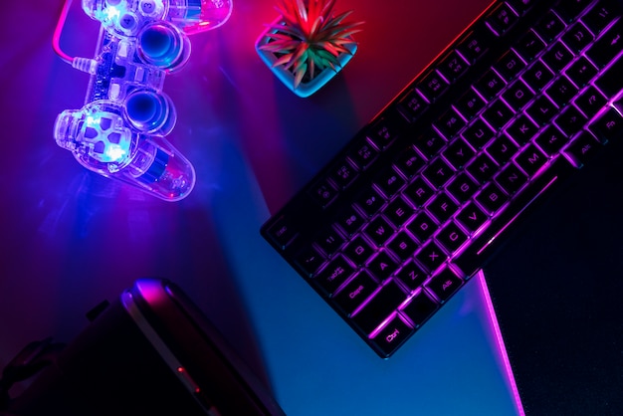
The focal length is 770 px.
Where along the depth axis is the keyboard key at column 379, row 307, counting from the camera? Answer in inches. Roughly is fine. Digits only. 20
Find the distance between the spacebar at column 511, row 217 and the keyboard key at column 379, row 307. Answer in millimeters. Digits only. 105
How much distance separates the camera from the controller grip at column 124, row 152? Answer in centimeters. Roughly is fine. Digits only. 50
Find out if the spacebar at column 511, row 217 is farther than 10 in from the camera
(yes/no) Yes
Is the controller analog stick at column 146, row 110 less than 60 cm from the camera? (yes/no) Yes
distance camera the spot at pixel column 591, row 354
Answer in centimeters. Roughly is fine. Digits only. 54
